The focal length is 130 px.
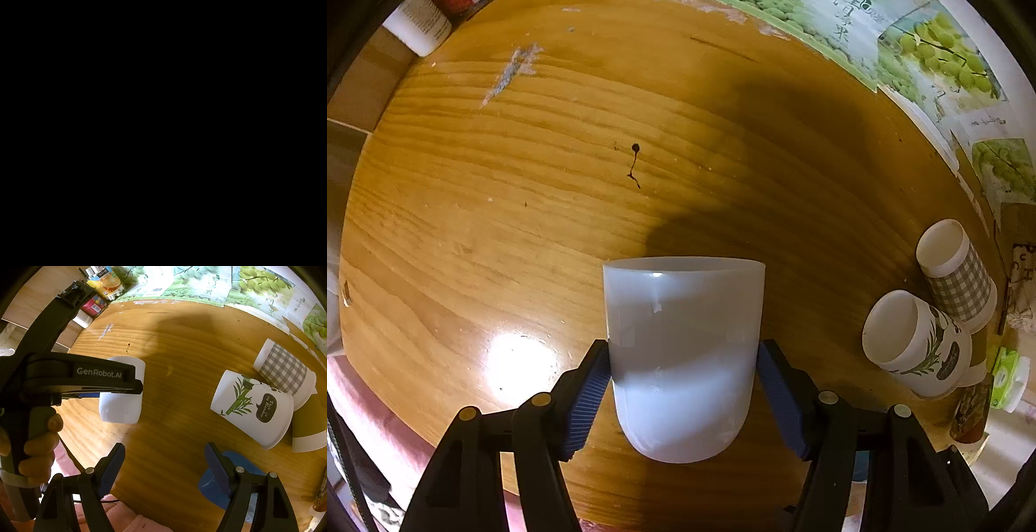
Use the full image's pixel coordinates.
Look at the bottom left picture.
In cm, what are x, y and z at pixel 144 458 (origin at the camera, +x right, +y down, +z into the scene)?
(-3.3, 7.4, 18.4)

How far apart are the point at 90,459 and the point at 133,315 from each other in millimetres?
334

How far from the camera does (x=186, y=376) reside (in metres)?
0.176

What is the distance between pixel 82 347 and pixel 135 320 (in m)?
0.177

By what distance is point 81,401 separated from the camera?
9.46 inches

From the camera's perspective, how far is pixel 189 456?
16.5 centimetres

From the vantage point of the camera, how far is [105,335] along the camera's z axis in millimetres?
243

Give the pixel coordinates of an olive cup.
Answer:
[307, 425]

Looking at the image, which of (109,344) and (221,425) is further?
(109,344)

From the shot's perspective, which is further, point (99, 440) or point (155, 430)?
point (99, 440)

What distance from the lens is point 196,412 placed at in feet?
0.552

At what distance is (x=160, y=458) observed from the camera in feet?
0.579

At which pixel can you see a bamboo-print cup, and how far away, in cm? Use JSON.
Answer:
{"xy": [253, 407], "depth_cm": 9.5}

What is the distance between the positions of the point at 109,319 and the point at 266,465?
0.462m

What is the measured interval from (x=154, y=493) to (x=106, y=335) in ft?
1.136

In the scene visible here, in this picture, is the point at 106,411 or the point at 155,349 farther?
the point at 155,349

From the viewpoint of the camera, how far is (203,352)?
0.172 metres

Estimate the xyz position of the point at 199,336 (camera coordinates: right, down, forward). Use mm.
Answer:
(56, -121, 175)

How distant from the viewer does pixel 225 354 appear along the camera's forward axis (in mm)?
162

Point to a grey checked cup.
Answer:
[284, 370]
